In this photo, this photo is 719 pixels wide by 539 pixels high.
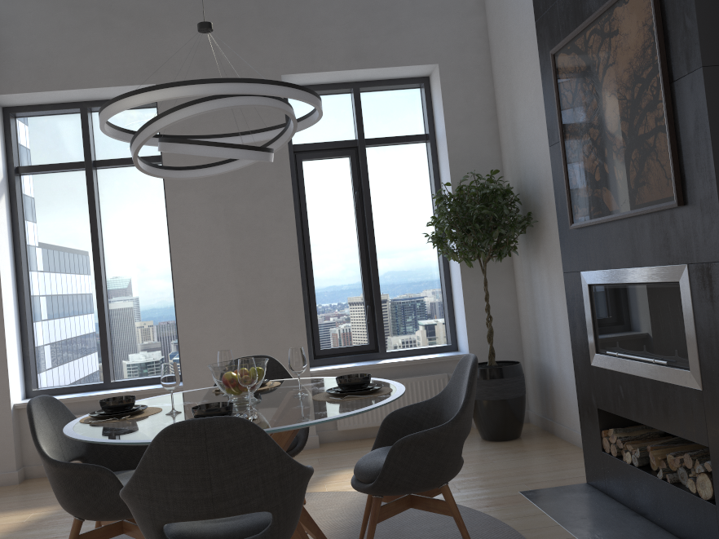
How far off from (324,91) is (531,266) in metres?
2.30

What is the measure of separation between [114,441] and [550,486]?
102 inches

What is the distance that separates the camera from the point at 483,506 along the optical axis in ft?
12.9

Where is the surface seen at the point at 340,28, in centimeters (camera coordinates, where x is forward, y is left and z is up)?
(587, 16, 196)

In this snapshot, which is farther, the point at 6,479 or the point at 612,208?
the point at 6,479

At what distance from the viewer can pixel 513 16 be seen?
5.44 metres

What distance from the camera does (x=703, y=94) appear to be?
2.75 metres

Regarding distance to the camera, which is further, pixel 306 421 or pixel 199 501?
pixel 306 421

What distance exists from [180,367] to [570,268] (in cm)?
335

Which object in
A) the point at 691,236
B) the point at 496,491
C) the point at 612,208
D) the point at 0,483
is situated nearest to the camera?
the point at 691,236

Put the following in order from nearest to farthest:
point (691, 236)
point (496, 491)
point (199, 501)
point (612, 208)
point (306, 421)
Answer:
point (199, 501) < point (306, 421) < point (691, 236) < point (612, 208) < point (496, 491)

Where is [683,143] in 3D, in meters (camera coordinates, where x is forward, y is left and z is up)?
(2.91, -1.29, 0.50)

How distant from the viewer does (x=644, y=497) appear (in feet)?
11.6

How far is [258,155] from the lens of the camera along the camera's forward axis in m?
3.13

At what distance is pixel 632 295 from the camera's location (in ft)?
11.3

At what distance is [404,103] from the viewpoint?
640 centimetres

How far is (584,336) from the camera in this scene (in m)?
4.01

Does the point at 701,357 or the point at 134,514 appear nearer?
the point at 134,514

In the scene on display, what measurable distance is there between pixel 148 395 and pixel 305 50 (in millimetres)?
3049

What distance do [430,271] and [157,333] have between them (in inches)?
94.5

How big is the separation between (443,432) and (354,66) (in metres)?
3.77

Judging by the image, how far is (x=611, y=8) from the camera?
10.9 ft

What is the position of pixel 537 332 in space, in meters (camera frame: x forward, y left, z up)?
(5.60, -1.37, -0.48)
